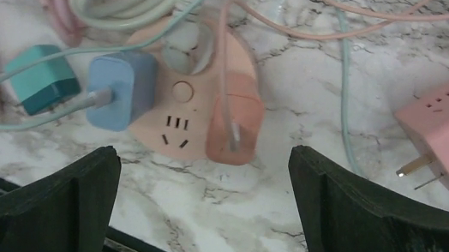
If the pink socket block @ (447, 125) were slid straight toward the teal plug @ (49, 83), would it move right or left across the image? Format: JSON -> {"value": "left"}
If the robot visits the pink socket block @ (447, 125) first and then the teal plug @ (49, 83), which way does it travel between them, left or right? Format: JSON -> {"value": "left"}
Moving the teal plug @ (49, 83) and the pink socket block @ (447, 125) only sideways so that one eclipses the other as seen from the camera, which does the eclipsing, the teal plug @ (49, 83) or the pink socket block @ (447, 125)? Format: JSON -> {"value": "the pink socket block"}
